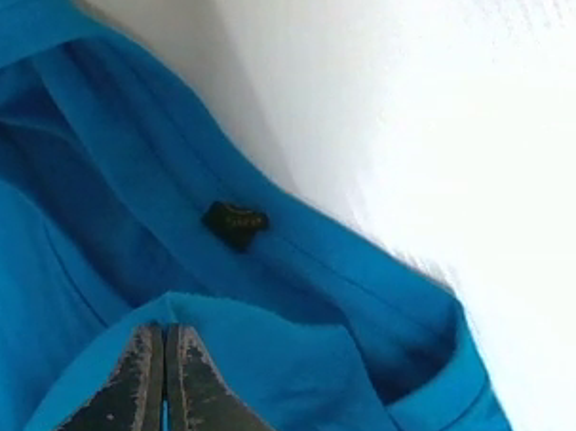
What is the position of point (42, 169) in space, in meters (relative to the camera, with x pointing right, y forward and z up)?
(-0.083, 0.245, 0.016)

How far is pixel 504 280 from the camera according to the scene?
22.6 cm

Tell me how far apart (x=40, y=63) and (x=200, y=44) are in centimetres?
5.1

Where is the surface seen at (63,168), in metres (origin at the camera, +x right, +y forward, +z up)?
(-0.076, 0.245, 0.016)

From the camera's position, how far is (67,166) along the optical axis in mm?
244

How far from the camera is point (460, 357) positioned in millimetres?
220

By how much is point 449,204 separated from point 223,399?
13.7 cm

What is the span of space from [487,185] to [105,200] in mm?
119

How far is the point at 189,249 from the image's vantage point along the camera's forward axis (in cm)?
23.3

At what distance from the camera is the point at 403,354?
0.237 metres

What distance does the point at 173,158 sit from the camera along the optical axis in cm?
22.9

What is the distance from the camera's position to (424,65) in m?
0.217

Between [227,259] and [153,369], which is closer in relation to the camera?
[153,369]

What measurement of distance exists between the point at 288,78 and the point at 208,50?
0.026 m

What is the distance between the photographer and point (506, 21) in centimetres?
21.0

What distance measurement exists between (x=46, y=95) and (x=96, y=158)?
0.091 feet

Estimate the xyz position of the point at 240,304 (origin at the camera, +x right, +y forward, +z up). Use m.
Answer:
(-0.014, 0.208, -0.025)

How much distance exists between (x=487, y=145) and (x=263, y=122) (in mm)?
64

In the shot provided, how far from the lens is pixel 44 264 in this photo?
0.257 meters

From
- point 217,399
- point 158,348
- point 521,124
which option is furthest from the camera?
point 521,124

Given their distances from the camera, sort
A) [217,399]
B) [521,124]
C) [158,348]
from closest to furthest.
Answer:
[217,399] < [158,348] < [521,124]

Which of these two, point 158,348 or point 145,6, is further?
point 145,6

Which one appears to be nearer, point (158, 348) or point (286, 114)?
point (158, 348)
